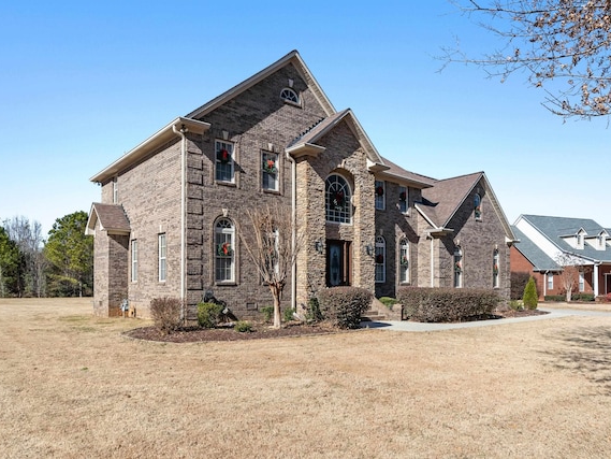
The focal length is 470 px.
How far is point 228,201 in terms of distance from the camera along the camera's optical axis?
1711cm

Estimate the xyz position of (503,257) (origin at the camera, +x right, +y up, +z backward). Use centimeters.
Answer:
(1206, -169, -2856)

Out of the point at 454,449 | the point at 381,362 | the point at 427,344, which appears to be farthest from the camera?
the point at 427,344

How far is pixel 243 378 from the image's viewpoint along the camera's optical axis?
329 inches

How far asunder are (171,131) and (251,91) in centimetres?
354

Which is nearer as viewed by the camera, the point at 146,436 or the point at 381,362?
the point at 146,436

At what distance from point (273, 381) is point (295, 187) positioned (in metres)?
11.6

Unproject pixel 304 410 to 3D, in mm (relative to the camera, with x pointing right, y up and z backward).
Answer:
(-13, -2473, -6463)

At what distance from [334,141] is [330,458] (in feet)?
51.8

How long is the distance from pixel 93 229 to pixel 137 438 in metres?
20.7

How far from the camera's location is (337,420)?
6.01m

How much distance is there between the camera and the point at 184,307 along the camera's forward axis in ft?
51.7

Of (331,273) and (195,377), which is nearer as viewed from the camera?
(195,377)

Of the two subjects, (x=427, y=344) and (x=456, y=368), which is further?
(x=427, y=344)

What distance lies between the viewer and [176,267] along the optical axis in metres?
16.6

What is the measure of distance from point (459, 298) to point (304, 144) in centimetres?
859

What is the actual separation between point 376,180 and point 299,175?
538 centimetres

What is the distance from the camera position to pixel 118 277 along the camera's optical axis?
20688 millimetres

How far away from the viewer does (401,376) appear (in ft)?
28.2

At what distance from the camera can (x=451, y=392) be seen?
7.52 m

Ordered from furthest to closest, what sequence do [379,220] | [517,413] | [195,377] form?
1. [379,220]
2. [195,377]
3. [517,413]

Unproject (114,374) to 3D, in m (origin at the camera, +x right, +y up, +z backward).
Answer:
(-3.47, -2.63, -8.61)

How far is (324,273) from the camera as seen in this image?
1877 cm
